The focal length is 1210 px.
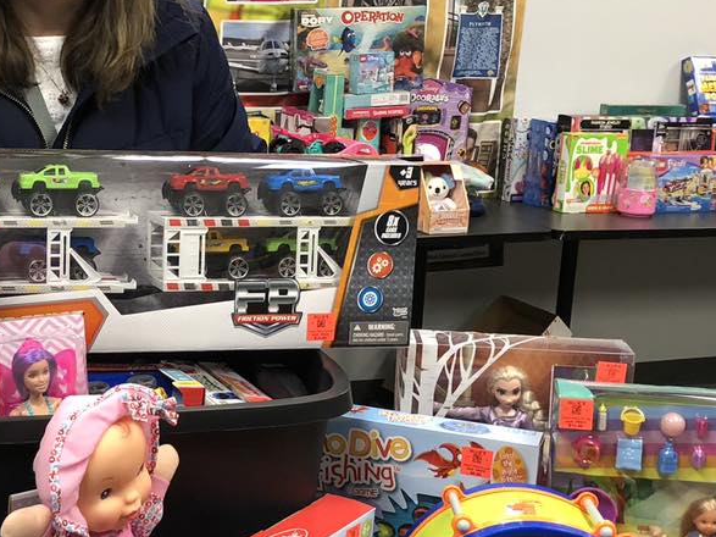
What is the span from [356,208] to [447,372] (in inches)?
10.4

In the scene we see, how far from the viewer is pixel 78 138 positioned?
163 cm

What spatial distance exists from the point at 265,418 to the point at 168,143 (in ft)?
2.53

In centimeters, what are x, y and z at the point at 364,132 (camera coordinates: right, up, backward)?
(1, 38, -342)

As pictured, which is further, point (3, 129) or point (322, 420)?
point (3, 129)

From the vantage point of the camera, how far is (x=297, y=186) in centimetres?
119

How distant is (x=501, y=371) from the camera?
136 cm

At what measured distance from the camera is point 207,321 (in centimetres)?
116

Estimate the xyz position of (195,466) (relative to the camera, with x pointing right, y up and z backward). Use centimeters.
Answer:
(-14, -17, -102)

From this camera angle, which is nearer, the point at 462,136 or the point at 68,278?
the point at 68,278

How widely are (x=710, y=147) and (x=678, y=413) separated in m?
2.84

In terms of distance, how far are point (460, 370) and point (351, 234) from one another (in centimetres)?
25

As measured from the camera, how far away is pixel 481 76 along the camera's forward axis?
380 centimetres

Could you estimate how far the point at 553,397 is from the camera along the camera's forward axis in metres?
1.20

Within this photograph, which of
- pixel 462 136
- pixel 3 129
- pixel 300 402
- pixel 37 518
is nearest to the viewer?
pixel 37 518

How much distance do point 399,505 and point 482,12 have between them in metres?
2.78

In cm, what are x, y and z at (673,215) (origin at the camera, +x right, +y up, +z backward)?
(91, 15, -371)

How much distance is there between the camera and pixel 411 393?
1.38 meters

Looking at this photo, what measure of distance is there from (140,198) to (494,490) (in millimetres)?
424

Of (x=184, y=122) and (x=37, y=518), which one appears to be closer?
(x=37, y=518)

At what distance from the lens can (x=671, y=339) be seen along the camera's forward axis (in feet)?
14.6

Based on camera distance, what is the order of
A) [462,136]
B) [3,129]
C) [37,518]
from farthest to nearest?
[462,136], [3,129], [37,518]

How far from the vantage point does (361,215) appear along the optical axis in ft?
3.97
